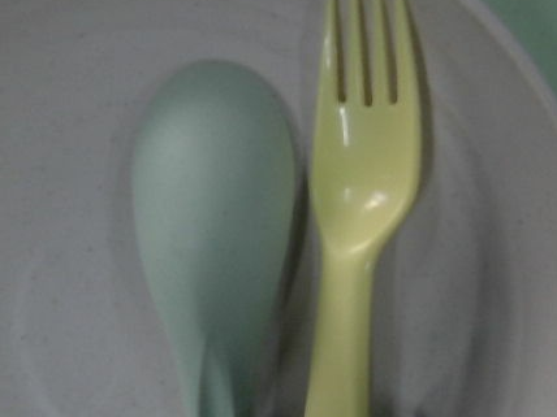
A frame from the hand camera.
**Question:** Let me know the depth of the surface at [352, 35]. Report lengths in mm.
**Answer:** around 136 millimetres

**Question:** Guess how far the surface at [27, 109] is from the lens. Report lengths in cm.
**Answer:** around 14.8 centimetres

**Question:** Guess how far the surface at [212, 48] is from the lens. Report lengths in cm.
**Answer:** around 14.4 centimetres

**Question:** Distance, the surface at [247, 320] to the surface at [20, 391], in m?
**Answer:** around 0.065 metres

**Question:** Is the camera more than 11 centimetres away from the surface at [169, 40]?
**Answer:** yes

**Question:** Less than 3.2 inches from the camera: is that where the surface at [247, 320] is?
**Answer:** no

